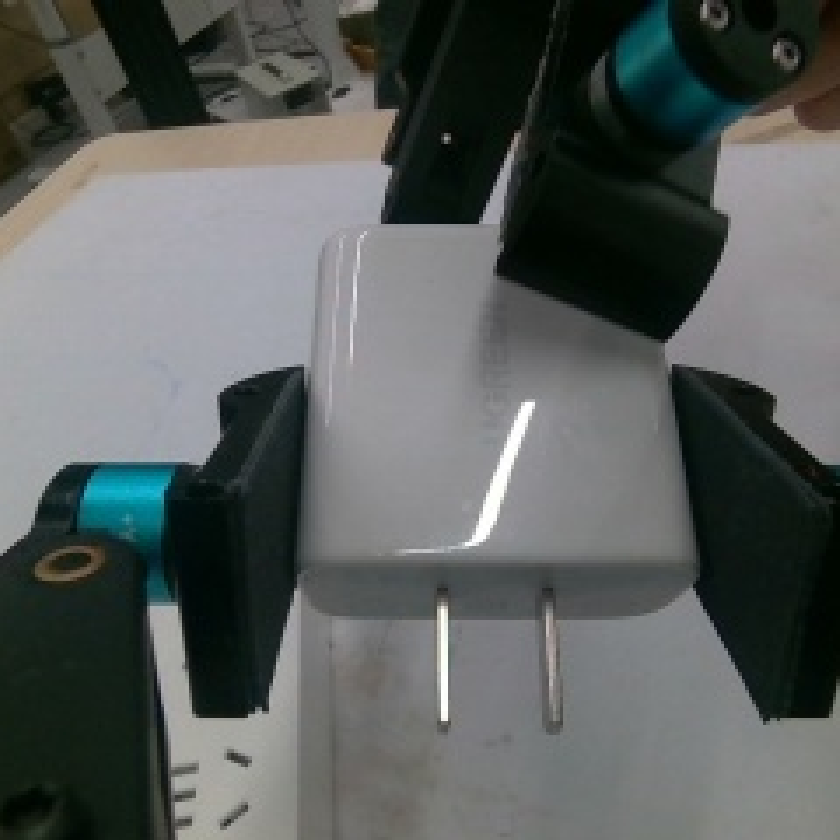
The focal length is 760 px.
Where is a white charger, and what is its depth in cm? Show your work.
Position in the image: (495, 484)
Endpoints: (307, 480), (681, 469)
Span in pixels = √((681 - 307)² + (480 - 469)²) = 374 px
Physical span ≈ 4.6 cm
Distance = focal length · physical span / span in pixels = 760 · 4.6 / 374 = 9.3 cm
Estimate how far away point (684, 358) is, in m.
0.302
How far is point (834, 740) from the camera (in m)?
0.193
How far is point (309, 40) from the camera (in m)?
2.270
